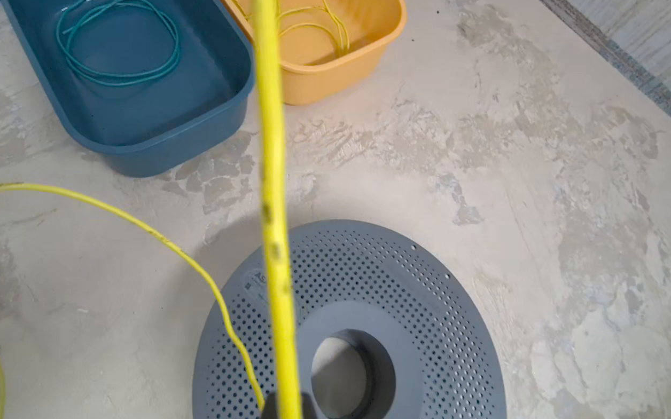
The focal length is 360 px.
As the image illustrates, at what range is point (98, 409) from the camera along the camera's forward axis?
9.58 inches

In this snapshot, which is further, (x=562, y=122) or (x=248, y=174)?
(x=562, y=122)

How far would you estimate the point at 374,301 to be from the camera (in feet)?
0.82

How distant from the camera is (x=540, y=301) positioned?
14.11 inches

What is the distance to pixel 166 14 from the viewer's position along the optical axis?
38.4cm

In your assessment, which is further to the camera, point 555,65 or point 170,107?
point 555,65

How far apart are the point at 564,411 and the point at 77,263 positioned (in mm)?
421

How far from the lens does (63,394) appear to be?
241 mm

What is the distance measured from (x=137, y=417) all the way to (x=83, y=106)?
26.6 cm

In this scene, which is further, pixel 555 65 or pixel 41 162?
pixel 555 65

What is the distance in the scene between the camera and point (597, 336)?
0.36 meters

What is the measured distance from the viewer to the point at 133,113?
33.2 cm

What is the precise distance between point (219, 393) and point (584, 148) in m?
0.45

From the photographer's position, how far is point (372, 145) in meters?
0.38

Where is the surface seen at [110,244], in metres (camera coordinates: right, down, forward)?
(-0.194, 0.028, 0.286)

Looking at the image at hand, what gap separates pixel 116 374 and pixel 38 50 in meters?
0.27

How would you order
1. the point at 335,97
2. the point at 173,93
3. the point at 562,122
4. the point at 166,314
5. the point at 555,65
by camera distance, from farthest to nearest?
the point at 555,65, the point at 562,122, the point at 335,97, the point at 173,93, the point at 166,314

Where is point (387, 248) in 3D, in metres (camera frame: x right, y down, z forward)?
(0.035, 0.026, 0.268)

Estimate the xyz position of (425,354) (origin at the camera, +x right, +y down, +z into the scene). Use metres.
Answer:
(0.057, 0.089, 0.246)

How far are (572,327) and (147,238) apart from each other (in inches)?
15.33

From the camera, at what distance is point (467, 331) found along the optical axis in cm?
25.9

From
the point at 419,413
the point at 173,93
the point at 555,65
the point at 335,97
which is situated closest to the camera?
the point at 419,413

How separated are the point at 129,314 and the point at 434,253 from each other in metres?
0.27
